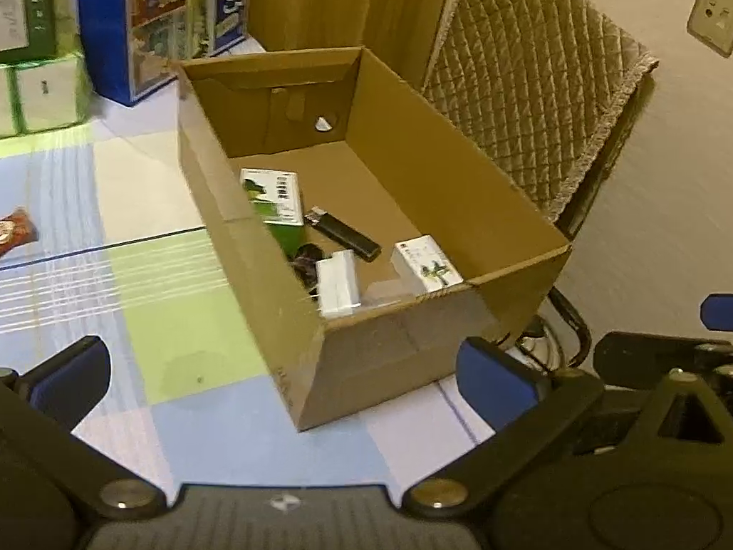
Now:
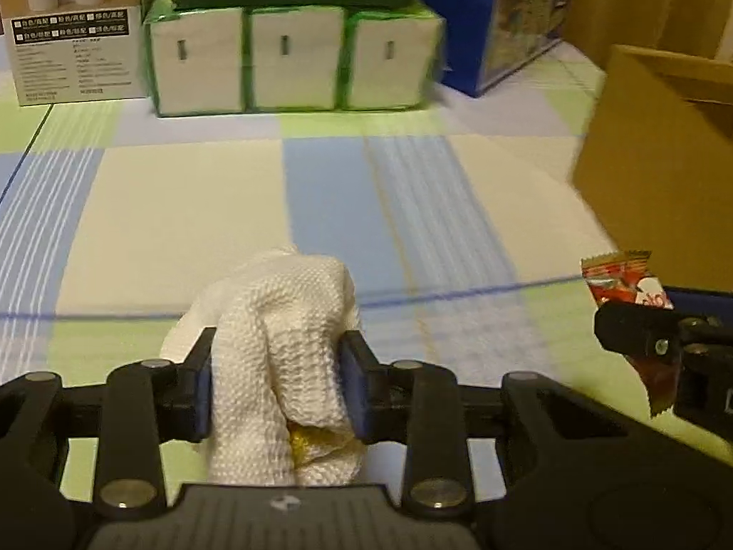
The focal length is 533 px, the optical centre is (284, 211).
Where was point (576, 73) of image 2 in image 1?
hidden
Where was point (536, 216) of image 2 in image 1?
[138, 195]
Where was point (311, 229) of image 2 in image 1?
out of view
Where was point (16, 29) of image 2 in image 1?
out of view
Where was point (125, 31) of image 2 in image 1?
out of view
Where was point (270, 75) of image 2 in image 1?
out of view
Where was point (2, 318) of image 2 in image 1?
out of view
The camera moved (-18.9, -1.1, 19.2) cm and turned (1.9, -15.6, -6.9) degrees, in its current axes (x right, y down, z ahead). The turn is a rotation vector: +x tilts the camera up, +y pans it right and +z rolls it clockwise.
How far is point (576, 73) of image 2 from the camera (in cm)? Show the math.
In image 1: hidden, so can't triangulate
Depth by eye ≈ 57.9 cm
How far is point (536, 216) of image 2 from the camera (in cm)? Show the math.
In image 1: (138, 195)
Lens distortion: too large to triangulate
Depth by eye ≈ 37.2 cm
